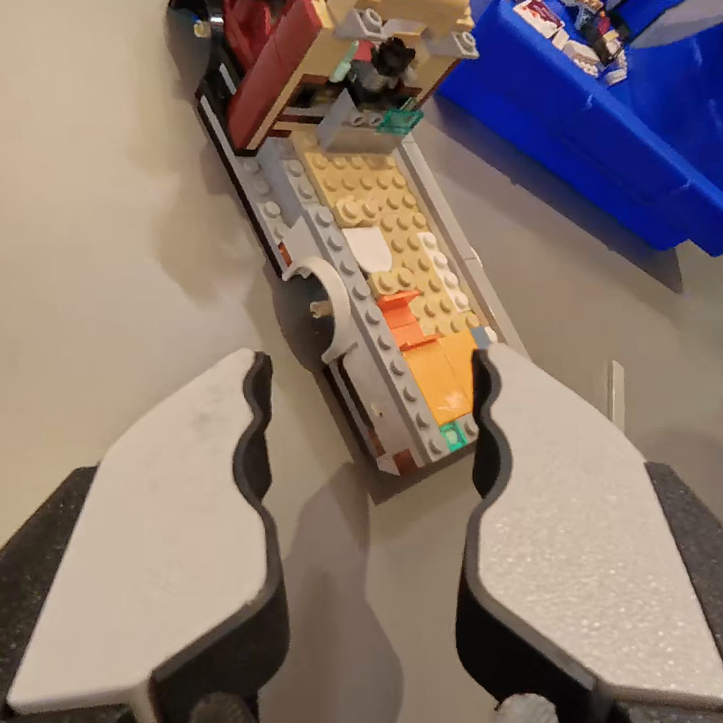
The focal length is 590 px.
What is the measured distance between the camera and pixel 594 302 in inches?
11.78

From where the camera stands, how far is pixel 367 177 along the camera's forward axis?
20.5 cm

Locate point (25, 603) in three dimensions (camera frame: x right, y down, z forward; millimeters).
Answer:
(-40, 29, 70)

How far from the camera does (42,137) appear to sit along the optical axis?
16.5 centimetres

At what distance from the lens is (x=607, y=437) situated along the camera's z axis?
9.6 centimetres

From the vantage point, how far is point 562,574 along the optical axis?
0.07m

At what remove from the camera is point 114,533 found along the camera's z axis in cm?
7.9

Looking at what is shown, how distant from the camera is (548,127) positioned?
0.29 m

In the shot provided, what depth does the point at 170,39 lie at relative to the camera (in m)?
0.21

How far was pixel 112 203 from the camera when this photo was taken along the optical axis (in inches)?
6.63
